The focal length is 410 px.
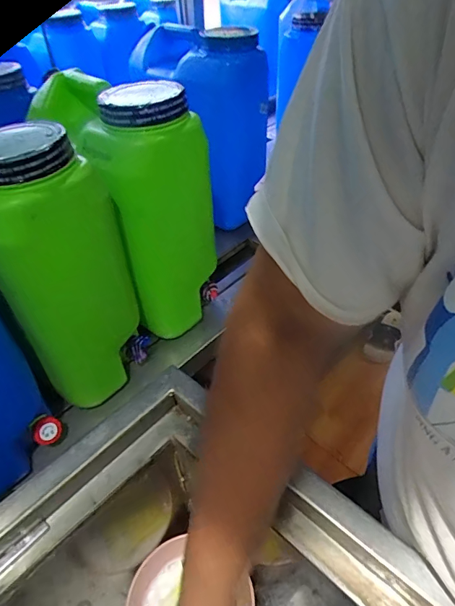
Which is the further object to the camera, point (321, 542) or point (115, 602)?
point (115, 602)

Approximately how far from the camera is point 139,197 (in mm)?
621

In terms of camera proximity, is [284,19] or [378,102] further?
[284,19]

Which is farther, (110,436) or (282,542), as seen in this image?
(110,436)

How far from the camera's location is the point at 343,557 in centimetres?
34.0

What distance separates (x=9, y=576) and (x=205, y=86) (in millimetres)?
818

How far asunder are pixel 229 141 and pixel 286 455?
0.800 m

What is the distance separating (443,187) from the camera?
175mm

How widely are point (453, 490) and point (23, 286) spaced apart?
0.531 meters

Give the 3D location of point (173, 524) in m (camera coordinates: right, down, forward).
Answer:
(-0.071, 0.293, 0.545)

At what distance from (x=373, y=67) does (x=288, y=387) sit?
0.210 m

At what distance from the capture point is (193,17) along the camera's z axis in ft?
4.236

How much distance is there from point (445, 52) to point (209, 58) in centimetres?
87.8

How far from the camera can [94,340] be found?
67.4 centimetres

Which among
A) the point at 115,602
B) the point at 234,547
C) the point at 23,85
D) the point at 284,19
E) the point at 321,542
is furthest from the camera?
the point at 284,19

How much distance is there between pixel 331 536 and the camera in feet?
1.132

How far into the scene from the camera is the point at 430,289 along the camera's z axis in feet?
0.715

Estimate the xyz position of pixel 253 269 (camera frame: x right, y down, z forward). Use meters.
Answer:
(0.019, -0.024, 0.291)

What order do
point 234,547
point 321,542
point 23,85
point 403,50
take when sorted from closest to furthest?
point 403,50 < point 234,547 < point 321,542 < point 23,85

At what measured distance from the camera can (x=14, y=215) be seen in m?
0.461

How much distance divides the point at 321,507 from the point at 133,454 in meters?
0.188

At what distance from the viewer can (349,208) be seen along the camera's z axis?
0.212m

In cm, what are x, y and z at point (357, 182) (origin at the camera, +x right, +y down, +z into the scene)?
(6.4, -6.0, 20.3)
